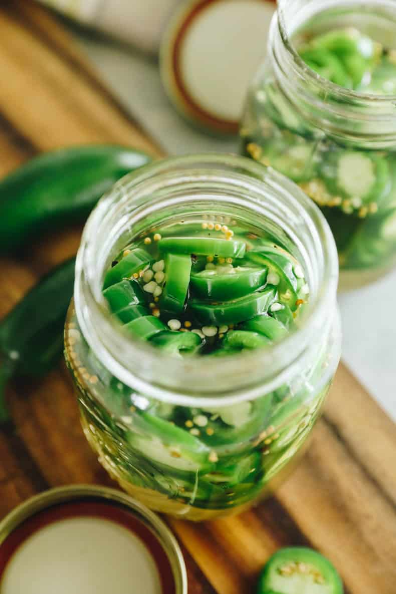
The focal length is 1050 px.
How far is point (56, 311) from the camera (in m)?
0.361
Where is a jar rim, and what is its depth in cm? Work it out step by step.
Position in the image: (197, 363)
Opposite edges: (124, 381), (293, 183)
Size in the image = sqrt((293 - 124)**2 + (381 - 183)**2) = 260 px
Real size ~ 6.9 cm
Depth = focal length * real size / size in the image = 1050 * 6.9 / 260 = 27.9 cm
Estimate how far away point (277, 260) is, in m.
0.304
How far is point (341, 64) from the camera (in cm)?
36.1
